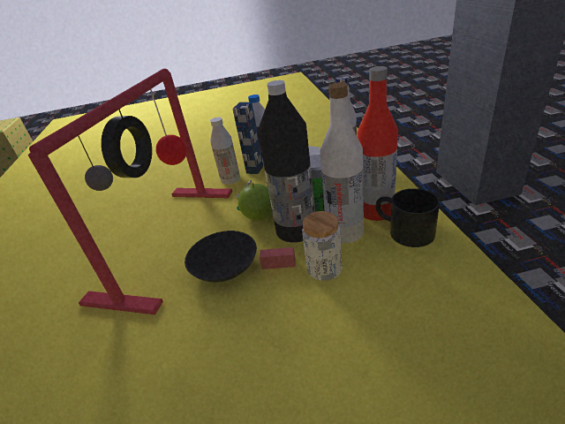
Could you work out the distance between the ball at (99,177) and the bottle at (286,163)? Reply in plain English.
Answer: ~310 mm
How far does the camera sit from the bottle at (286,163)? Reply in plain English.
Answer: Looks like 661 mm.
How far from the camera would you say the ball at (99,177) is? Reply in plain English.
Answer: Somewhere near 603 mm.
The spot at pixel (320,182) further away than the spot at pixel (315,123)?
Answer: No
Distance of the spot at pixel (383,211) relative to the spot at pixel (319,203)? Reply in plain English.
Answer: They're about 135 mm apart.
is the spot at pixel (305,225) behind the spot at pixel (243,124) depth-wise
Answer: No
The spot at pixel (305,225) and the spot at pixel (320,182): distance? Reply in plain English.
Answer: Looks like 183 mm.
Estimate the distance between the camera and the spot at pixel (367,123). Reply in plain English.
Answer: Roughly 686 mm from the viewpoint.
